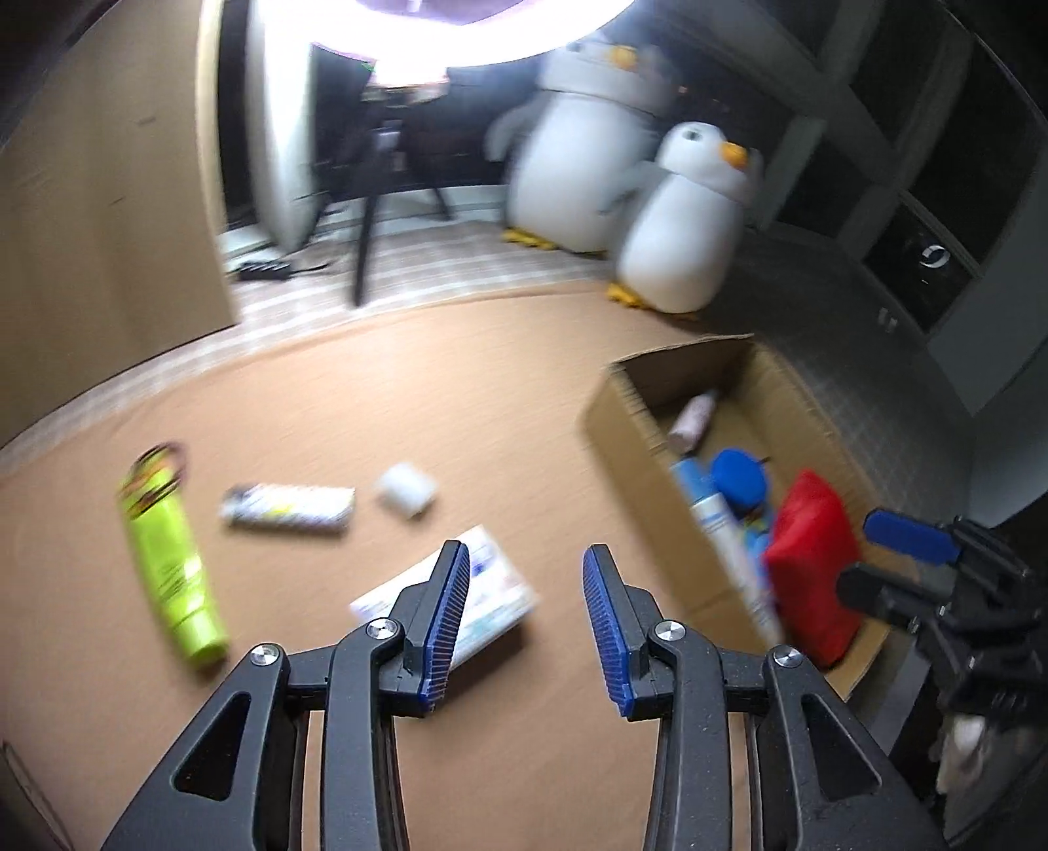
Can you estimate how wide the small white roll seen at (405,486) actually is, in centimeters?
3.3

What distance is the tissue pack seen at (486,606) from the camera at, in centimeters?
18.2

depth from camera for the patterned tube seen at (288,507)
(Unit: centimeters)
20.1

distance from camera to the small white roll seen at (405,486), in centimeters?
22.4

